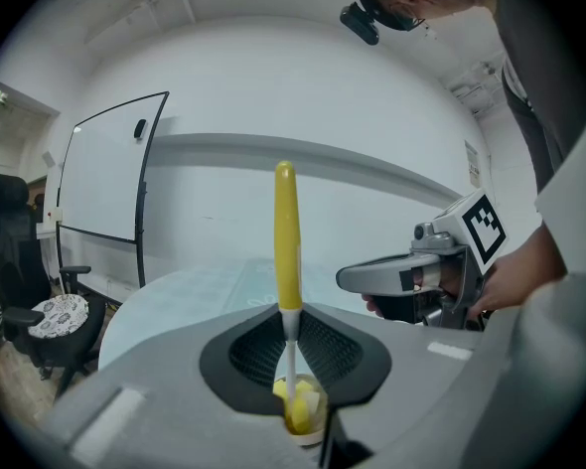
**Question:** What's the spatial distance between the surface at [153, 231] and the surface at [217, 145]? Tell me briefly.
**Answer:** ~0.786 m

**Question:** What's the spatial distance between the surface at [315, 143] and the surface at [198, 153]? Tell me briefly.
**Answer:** ~0.812 m

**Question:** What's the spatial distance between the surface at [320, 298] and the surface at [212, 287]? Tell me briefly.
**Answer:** ~0.411 m

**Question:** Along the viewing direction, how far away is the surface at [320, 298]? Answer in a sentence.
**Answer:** Its depth is about 0.539 m.

